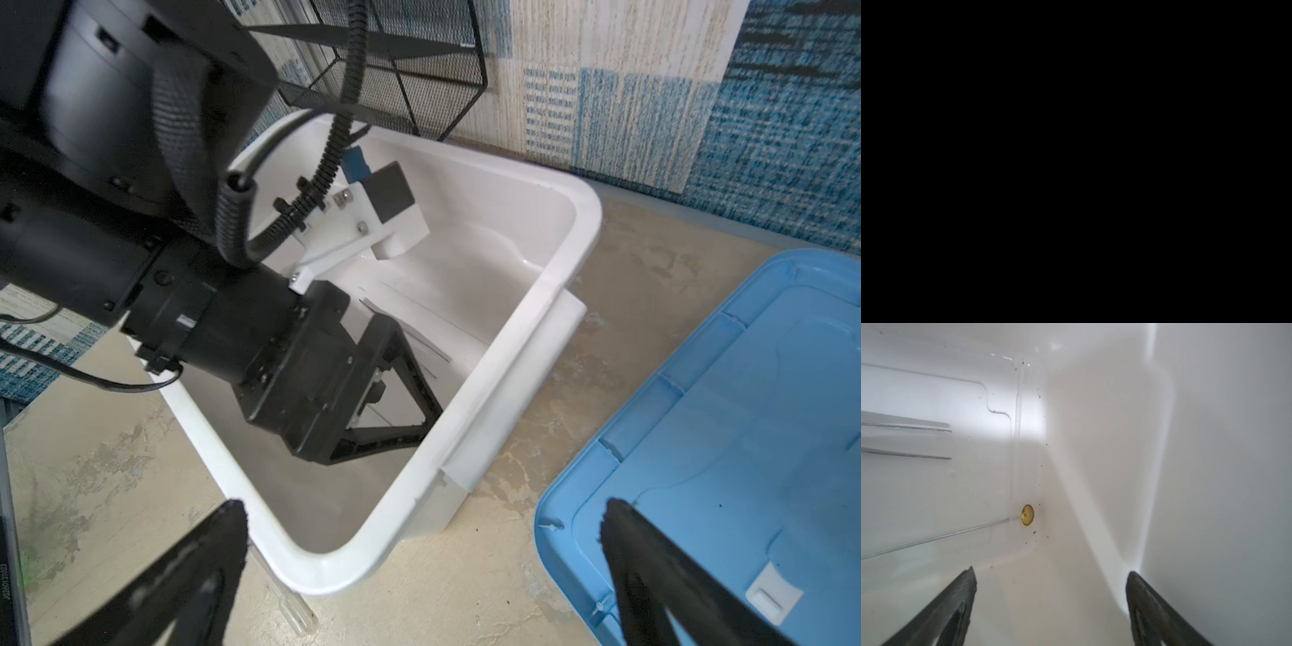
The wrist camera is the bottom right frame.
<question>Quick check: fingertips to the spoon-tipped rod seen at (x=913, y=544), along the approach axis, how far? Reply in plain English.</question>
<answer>The spoon-tipped rod seen at (x=913, y=544) is 0.051m ahead.</answer>
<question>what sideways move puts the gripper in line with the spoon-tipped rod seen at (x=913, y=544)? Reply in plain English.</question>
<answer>0.111m to the left.</answer>
